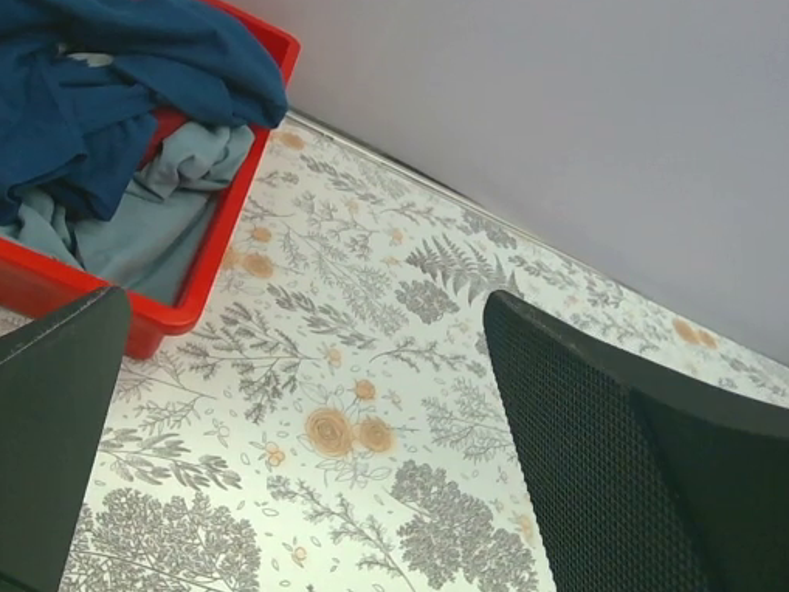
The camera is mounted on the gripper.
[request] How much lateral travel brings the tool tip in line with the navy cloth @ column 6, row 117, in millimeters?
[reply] Left: 196 millimeters
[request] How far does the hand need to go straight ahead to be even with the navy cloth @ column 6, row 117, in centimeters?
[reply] ~22.7 centimeters
